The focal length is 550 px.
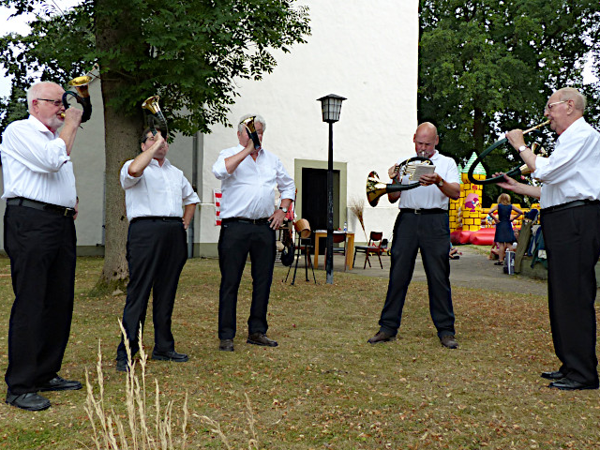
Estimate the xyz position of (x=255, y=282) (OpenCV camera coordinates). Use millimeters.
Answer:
(-402, 520, 4928)

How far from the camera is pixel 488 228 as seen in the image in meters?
20.5

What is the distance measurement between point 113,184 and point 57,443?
18.8ft

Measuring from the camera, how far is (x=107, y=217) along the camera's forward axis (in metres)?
8.15

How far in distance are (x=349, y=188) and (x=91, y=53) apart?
10.7 metres

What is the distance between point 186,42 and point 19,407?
4.72 meters

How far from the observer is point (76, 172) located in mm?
14922

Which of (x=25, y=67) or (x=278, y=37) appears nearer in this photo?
(x=278, y=37)

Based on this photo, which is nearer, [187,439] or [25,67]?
[187,439]

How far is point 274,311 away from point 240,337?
1.64 m

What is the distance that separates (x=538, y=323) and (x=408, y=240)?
86.9 inches

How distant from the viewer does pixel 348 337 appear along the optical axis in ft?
17.9

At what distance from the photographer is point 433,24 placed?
26.5 metres

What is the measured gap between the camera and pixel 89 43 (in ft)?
24.6

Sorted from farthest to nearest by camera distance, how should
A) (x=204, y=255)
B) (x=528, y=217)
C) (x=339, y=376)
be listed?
(x=204, y=255), (x=528, y=217), (x=339, y=376)

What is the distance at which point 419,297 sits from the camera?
7962 millimetres

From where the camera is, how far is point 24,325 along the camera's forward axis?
10.9ft

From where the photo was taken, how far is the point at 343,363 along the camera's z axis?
4.40 metres

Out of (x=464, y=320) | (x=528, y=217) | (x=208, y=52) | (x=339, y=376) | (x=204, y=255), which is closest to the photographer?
(x=339, y=376)

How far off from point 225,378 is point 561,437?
86.2 inches

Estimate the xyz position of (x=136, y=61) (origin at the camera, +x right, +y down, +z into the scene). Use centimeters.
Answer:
(-221, -221, 738)

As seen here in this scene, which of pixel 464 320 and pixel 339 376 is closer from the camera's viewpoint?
pixel 339 376

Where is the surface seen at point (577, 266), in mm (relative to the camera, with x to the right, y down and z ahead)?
(1921, 289, 3799)
